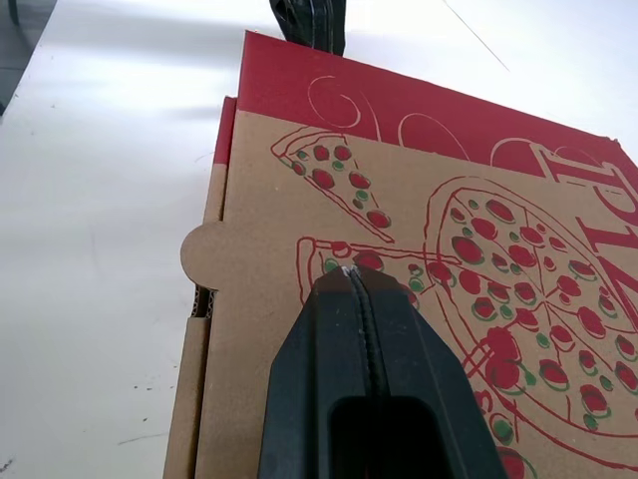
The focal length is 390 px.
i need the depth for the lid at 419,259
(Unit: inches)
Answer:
Close to 4.8 inches.
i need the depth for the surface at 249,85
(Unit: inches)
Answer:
Close to 5.6 inches.
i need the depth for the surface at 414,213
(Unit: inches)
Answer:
Close to 5.2 inches.
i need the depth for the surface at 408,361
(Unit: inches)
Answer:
Close to 2.5 inches.
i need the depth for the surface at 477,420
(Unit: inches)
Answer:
Close to 2.3 inches.
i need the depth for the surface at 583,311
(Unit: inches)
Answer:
Close to 5.1 inches.
